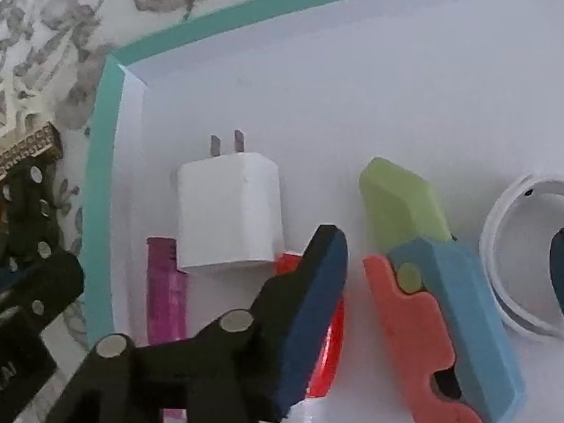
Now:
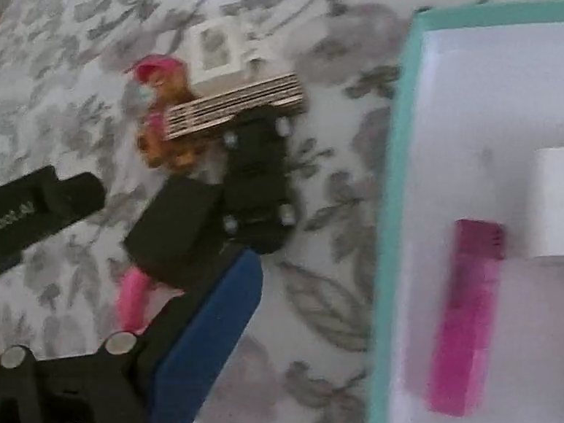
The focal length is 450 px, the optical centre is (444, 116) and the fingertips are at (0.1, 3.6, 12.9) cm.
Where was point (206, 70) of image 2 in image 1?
out of view
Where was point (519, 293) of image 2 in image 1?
[204, 300]
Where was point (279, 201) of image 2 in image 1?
[39, 240]
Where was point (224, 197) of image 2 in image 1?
[9, 243]
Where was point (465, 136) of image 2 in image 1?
[166, 157]
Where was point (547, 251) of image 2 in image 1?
[185, 263]
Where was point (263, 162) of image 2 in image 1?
[27, 208]
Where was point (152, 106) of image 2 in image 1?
out of view
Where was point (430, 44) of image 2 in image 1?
[131, 77]
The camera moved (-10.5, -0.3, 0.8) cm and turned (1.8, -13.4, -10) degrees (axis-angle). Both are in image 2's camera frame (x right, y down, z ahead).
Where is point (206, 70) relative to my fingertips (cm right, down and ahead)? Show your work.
Same point in image 1: out of view, so can't triangulate
Estimated depth ~ 23.4 cm
Right of the camera ~ -13.9 cm
Down from the camera ~ -2.7 cm
From the fingertips = (right, down, depth) - fingertips = (-13.9, -2.7, 23.4) - (0.1, 3.6, 12.9) = (-14.0, -6.3, 10.5) cm
Between the fingers? no
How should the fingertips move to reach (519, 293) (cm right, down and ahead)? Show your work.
Same point in image 1: (204, 300)
Lens distortion: too large to triangulate
Estimated depth ~ 17.1 cm
Right of the camera ~ 3.0 cm
Down from the camera ~ 7.2 cm
From the fingertips = (right, down, depth) - fingertips = (3.0, 7.2, 17.1) - (0.1, 3.6, 12.9) = (2.9, 3.6, 4.2) cm
Between the fingers? no
